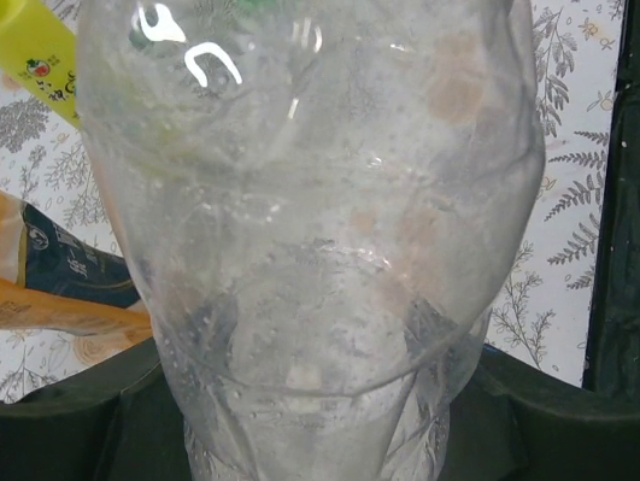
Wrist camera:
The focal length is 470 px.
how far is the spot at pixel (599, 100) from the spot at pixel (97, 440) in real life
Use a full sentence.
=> The spot at pixel (599, 100) lies at a distance from the spot at pixel (97, 440) of about 0.372 m.
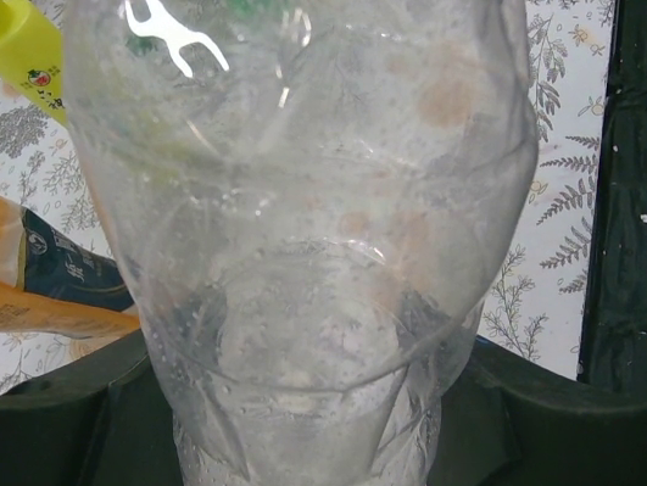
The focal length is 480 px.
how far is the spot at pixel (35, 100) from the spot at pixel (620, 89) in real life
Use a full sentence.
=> The spot at pixel (35, 100) lies at a distance from the spot at pixel (620, 89) of about 0.389 m.
